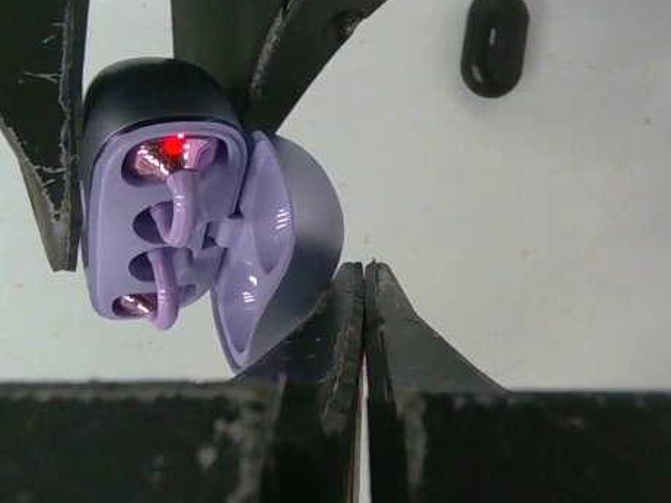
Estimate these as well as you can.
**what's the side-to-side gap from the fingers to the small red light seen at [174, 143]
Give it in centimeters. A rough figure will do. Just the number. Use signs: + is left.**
3

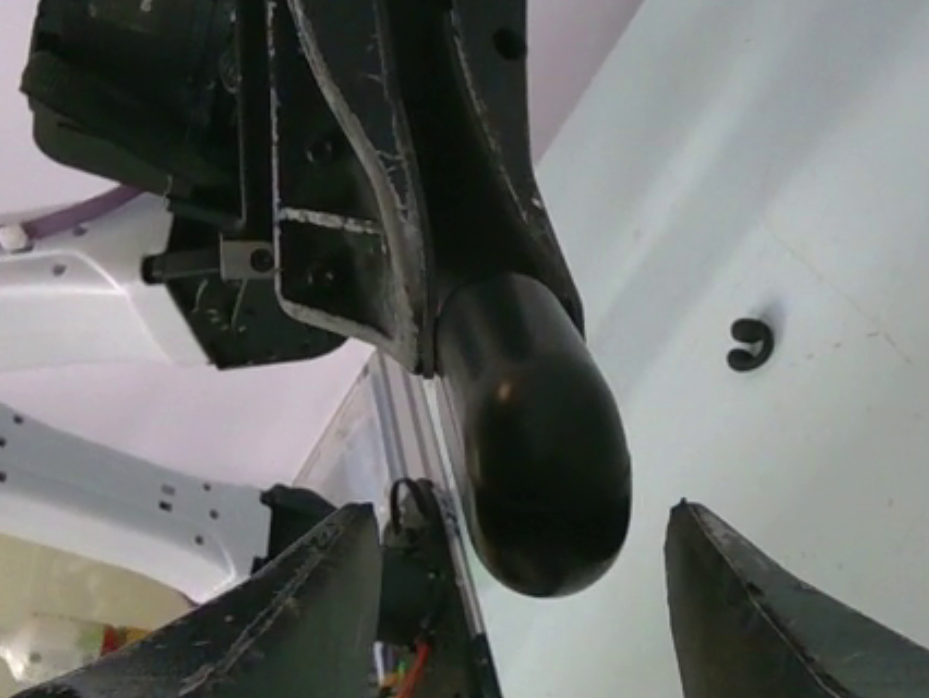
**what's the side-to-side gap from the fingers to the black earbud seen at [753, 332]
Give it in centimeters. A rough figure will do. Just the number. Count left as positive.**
-11

